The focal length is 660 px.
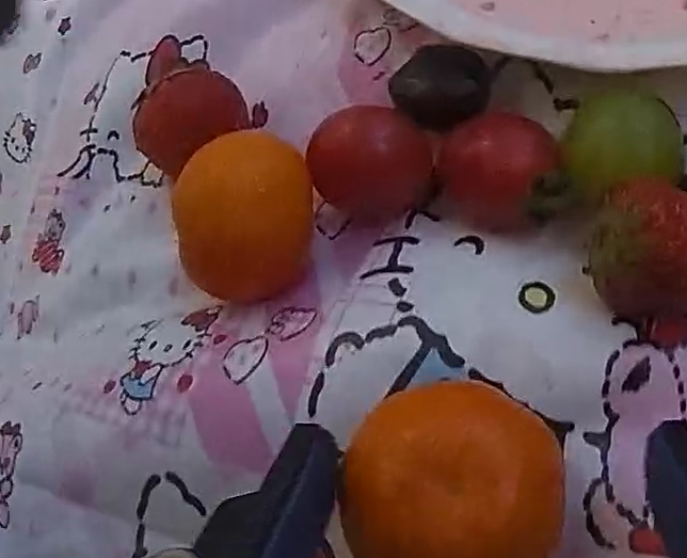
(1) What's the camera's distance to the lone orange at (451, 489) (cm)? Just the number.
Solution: 10.9
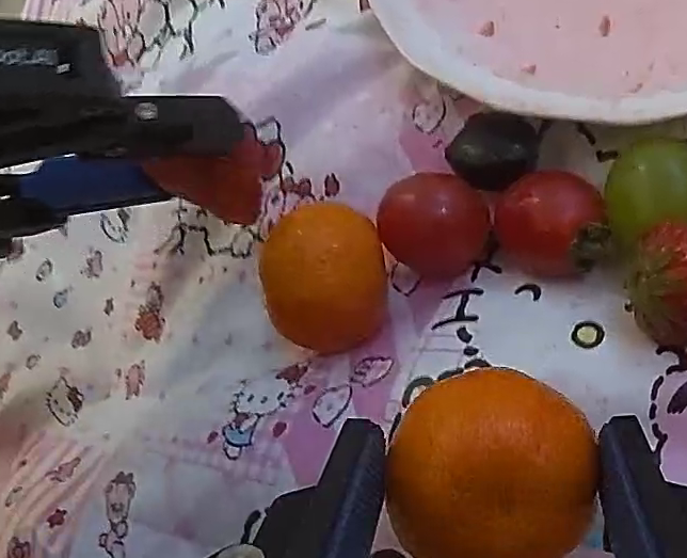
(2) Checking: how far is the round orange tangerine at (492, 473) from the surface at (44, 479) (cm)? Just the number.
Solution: 18.5
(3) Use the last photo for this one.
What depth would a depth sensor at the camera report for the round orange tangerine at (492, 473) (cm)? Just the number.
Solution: 10.8
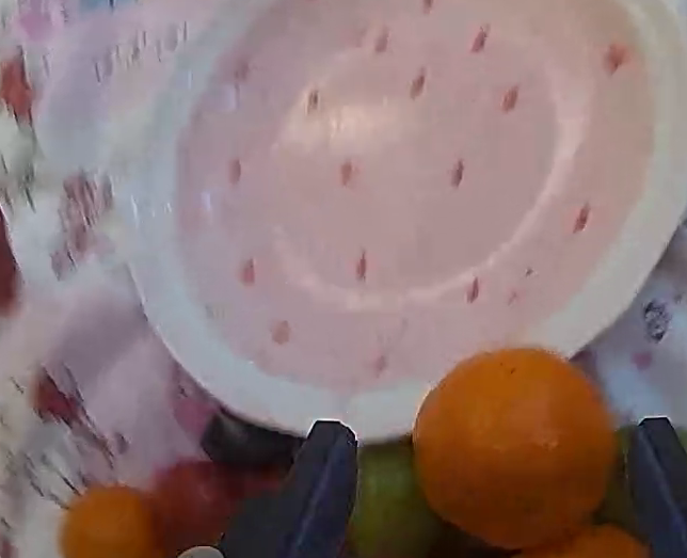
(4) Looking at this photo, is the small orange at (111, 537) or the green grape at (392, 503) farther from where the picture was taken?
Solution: small orange
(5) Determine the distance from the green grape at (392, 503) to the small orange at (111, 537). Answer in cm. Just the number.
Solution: 9.3
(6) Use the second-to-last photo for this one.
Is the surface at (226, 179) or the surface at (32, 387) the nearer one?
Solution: surface at (226, 179)
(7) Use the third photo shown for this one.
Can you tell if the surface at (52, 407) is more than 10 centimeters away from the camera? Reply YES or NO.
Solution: YES
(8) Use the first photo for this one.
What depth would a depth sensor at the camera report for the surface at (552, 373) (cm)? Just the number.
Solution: 13.8
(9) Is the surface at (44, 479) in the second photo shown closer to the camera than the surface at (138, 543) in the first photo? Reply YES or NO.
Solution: NO
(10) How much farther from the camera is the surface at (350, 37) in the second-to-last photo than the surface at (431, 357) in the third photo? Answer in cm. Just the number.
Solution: 5.5
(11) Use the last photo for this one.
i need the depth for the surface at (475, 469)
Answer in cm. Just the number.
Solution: 12.6
